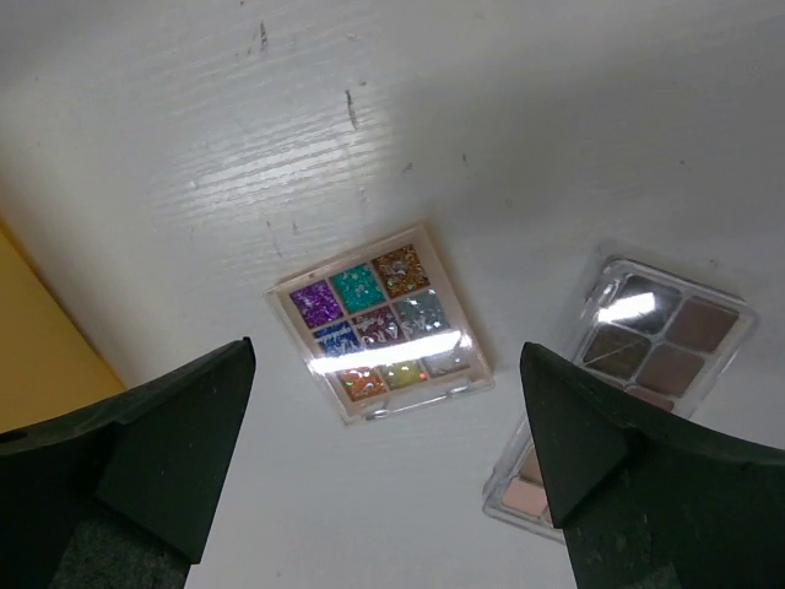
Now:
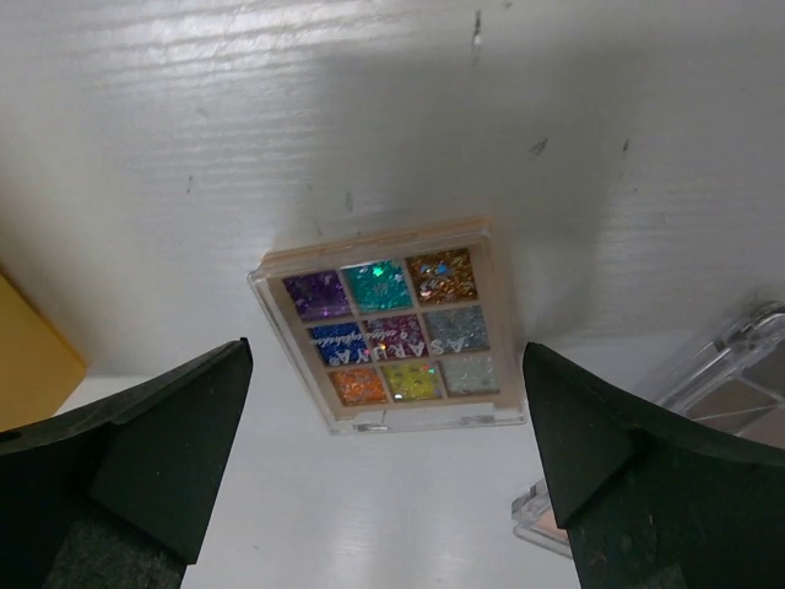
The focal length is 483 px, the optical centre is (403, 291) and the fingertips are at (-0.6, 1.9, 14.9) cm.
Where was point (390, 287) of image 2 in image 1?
[366, 287]
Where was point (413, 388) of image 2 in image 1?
[403, 374]
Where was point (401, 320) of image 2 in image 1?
[379, 312]
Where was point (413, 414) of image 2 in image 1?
[407, 398]
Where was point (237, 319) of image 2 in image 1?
[261, 333]
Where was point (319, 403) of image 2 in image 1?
[332, 398]
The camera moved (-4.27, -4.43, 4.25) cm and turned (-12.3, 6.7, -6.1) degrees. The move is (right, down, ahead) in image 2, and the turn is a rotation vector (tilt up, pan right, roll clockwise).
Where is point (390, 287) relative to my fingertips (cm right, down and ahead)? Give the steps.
In image 1: (366, 287)
Lens distortion: small
Corrected for the turn = (366, 287) rotated by (12.3, -6.7, 6.1) degrees = (313, 173)
Shift in y = 173 − 287 = -114 px
Pixels from centre = 173 − 291 = -118 px
Depth = (focal length × move down − pixels from centre × move ahead) ÷ shift = (483 × (-4.43) − (-118) × 4.25) ÷ (-114) = (-2139.69 − (-501.5)) ÷ (-114) = -1638.19 ÷ (-114) = 14.4 cm
Right of the camera = (x − centre x) × depth ÷ focal length = (390 − 403) × 14.4 ÷ 483 = -0.4 cm
Down from the camera = (y − centre y) × depth ÷ focal length = (287 − 291) × 14.4 ÷ 483 = -0.1 cm
From the fingertips = (right, down, depth) − fingertips = (-0.4, -0.1, 14.4) − (-0.6, 1.9, 14.9) = (0.2, -2.0, -0.5) cm
Between the fingers? maybe
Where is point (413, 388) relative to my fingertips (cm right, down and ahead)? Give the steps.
In image 1: (403, 374)
Lens distortion: small
Corrected for the turn = (403, 374) rotated by (12.3, -6.7, 6.1) degrees = (343, 266)
Shift in y = 266 − 388 = -122 px
Pixels from centre = 266 − 291 = -25 px
Depth = (focal length × move down − pixels from centre × move ahead) ÷ shift = (483 × (-4.43) − (-25) × 4.25) ÷ (-122) = (-2139.69 − (-106.25)) ÷ (-122) = -2033.44 ÷ (-122) = 16.7 cm
Right of the camera = (x − centre x) × depth ÷ focal length = (413 − 403) × 16.7 ÷ 483 = 0.3 cm
Down from the camera = (y − centre y) × depth ÷ focal length = (388 − 291) × 16.7 ÷ 483 = 3.4 cm
From the fingertips = (right, down, depth) − fingertips = (0.3, 3.4, 16.7) − (-0.6, 1.9, 14.9) = (0.9, 1.5, 1.8) cm
Between the fingers? no
